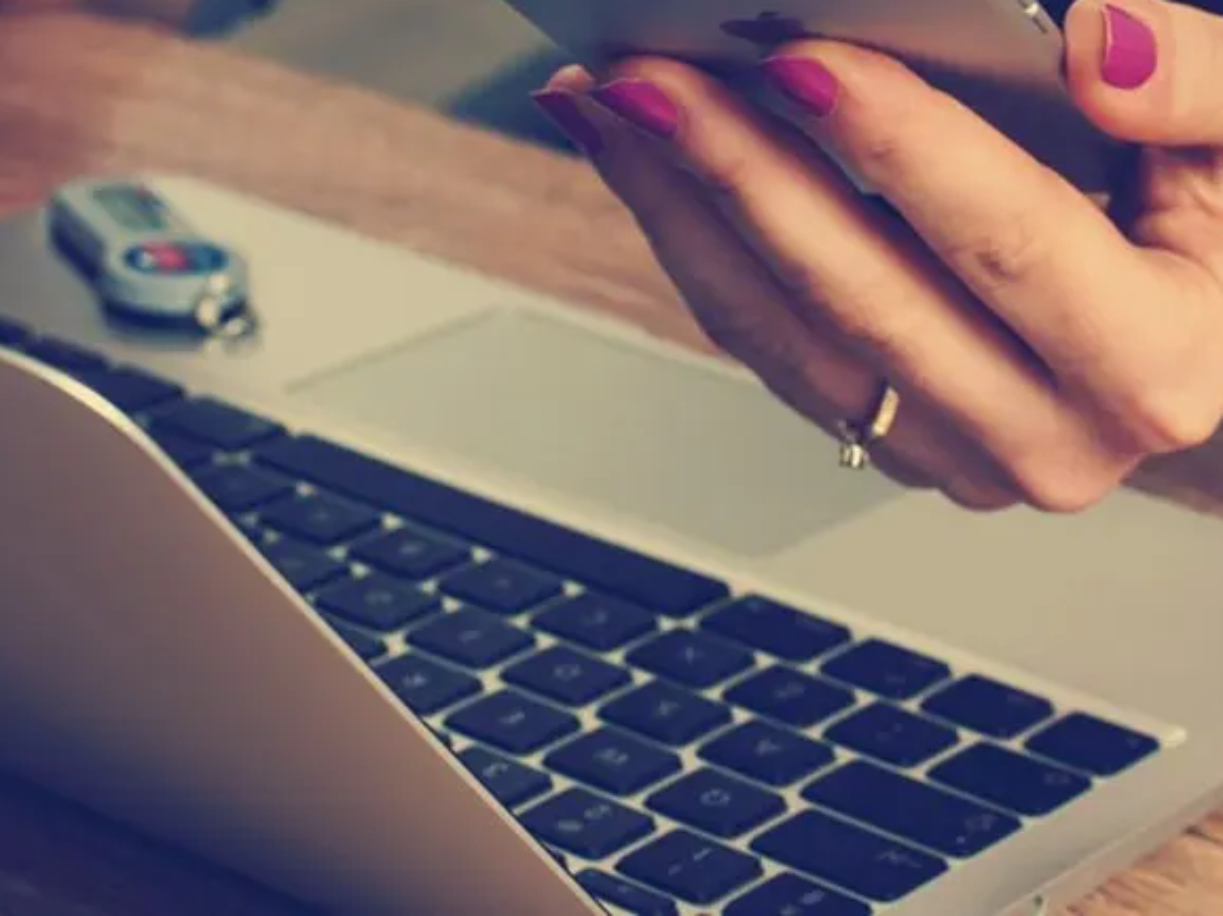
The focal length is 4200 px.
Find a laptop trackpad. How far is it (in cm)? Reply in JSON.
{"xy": [606, 430], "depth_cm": 70.0}
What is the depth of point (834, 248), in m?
0.607
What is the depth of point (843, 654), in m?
0.621
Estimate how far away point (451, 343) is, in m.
0.730
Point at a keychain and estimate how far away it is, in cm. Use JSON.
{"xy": [151, 259], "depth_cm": 72.9}
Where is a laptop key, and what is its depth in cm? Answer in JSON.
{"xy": [500, 527], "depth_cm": 65.1}
